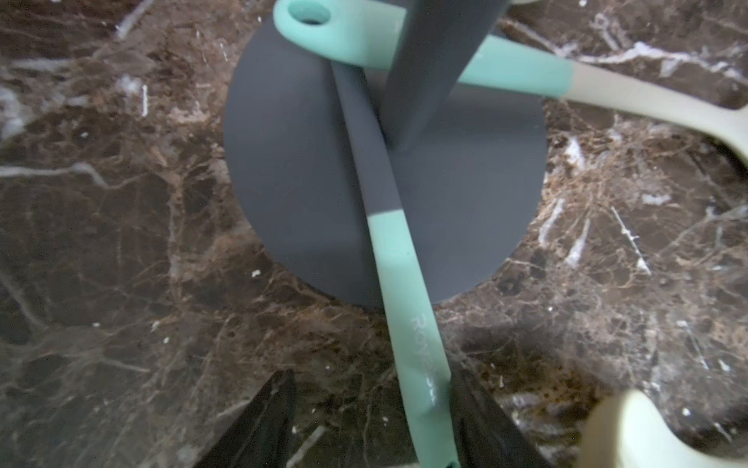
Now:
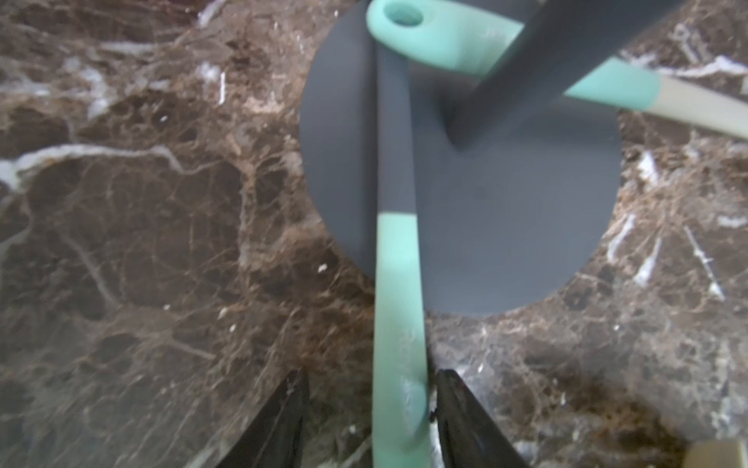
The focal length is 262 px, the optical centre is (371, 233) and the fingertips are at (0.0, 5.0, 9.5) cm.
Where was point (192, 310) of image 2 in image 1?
[123, 326]
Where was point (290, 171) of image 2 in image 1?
[219, 179]
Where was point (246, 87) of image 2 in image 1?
[169, 98]
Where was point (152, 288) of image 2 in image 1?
[80, 307]
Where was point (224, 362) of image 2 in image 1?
[159, 374]
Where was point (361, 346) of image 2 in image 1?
[299, 348]
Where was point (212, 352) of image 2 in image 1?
[146, 366]
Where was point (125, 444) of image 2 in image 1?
[59, 466]
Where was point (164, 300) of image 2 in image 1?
[93, 318]
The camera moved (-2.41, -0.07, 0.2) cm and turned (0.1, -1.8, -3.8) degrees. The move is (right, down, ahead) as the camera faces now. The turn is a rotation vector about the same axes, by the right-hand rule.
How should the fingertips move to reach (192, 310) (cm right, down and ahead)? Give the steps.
Same point in image 1: (123, 326)
Lens distortion: small
With the camera's turn undone = (123, 326) rotated by (-0.1, 1.8, 3.8) degrees = (133, 308)
Shift in x = 133 - 192 = -59 px
Pixels from centre = 133 - 371 = -238 px
Depth = (focal length * move right - pixels from centre * move ahead) / shift = (262 * (-2.41) - (-238) * 0.2) / (-59) = (-631.42 - (-47.6)) / (-59) = -583.82 / (-59) = 9.9 cm
Right of the camera ≈ -6.7 cm
Down from the camera ≈ 2.7 cm
Offset = (right, down, depth) - fingertips = (-6.7, 2.7, 9.9) - (0.0, 5.0, 9.5) = (-6.7, -2.3, 0.4) cm
Would the fingertips close on that exact spot? no
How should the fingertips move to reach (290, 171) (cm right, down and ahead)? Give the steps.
Same point in image 1: (219, 179)
Lens distortion: small
With the camera's turn undone = (219, 179) rotated by (-0.1, 1.8, 3.8) degrees = (234, 171)
Shift in x = 234 - 290 = -56 px
Pixels from centre = 234 - 371 = -137 px
Depth = (focal length * move right - pixels from centre * move ahead) / shift = (262 * (-2.41) - (-137) * 0.2) / (-56) = (-631.42 - (-27.4)) / (-56) = -604.02 / (-56) = 10.8 cm
Right of the camera ≈ -3.3 cm
Down from the camera ≈ -2.4 cm
Offset = (right, down, depth) - fingertips = (-3.3, -2.4, 10.8) - (0.0, 5.0, 9.5) = (-3.3, -7.4, 1.3) cm
Would the fingertips close on that exact spot? no
